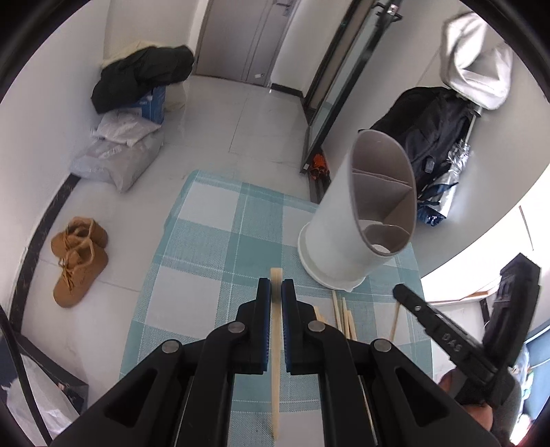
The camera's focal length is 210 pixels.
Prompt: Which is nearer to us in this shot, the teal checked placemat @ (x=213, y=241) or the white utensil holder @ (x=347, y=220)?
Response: The white utensil holder is closer.

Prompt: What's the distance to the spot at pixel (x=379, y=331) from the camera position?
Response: Maybe 25.6 cm.

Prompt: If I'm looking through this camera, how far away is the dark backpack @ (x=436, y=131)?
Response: That's 30.1 cm.

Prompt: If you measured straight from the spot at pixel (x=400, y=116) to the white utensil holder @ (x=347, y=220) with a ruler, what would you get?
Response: Estimated: 46.6 cm.

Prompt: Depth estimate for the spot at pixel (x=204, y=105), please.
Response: About 129.7 cm.

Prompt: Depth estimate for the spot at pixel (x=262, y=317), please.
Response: 8.0 cm or so.

